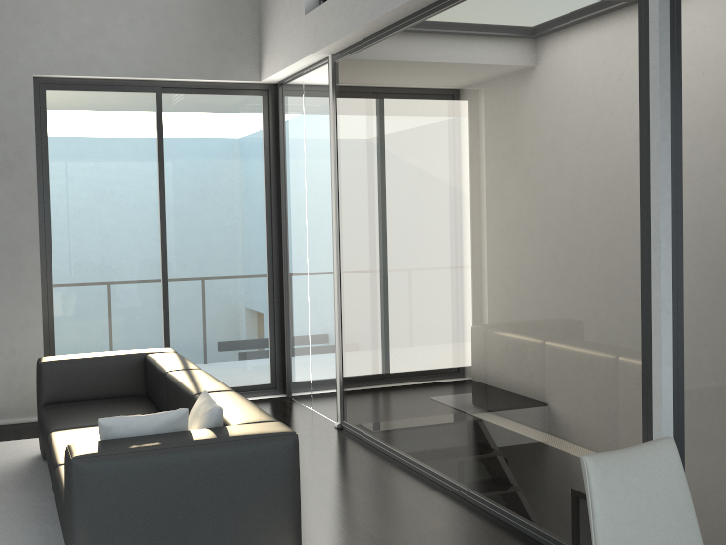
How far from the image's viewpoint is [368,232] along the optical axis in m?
5.82

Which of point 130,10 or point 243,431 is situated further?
point 130,10

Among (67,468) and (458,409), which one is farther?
(458,409)

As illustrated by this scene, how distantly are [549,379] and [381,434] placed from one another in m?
1.97

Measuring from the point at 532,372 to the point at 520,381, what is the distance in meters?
0.12

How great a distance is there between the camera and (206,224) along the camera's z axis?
290 inches

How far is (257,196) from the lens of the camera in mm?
7533

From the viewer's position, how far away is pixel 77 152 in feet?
22.6

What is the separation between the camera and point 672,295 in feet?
11.0

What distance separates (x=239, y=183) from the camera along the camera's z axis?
7469 millimetres

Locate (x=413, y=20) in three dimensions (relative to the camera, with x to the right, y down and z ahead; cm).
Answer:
(29, -146, 508)

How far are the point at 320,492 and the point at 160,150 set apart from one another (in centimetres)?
348

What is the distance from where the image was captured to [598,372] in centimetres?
371

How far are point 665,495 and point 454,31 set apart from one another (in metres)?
3.11

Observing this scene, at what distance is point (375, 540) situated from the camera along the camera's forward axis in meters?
4.19

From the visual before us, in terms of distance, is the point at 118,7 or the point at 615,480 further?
the point at 118,7

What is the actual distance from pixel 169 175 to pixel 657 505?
5.76 m

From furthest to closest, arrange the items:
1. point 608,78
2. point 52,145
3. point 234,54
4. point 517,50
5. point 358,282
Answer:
point 234,54 → point 52,145 → point 358,282 → point 517,50 → point 608,78

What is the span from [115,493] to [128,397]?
2.48 metres

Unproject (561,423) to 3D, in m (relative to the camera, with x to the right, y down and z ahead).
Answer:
(0.87, 0.67, 3.96)

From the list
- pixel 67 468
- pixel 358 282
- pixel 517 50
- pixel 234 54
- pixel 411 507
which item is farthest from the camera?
pixel 234 54

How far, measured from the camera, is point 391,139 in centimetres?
543

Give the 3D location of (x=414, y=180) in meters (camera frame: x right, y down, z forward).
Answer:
(0.30, -0.54, 5.17)
